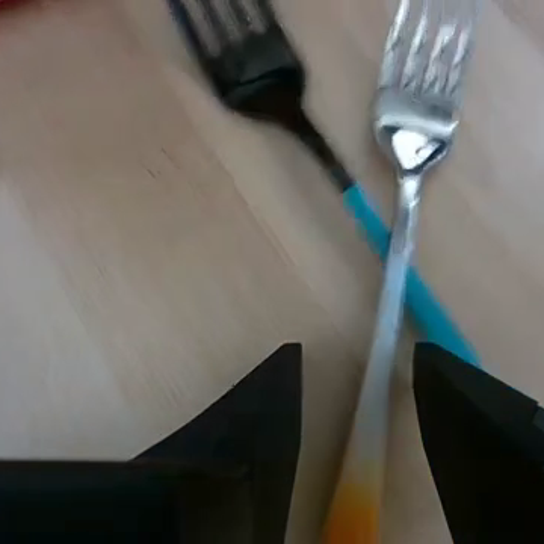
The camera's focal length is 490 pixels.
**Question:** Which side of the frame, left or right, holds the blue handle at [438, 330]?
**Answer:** right

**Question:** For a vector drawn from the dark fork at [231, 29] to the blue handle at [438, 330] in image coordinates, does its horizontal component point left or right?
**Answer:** right

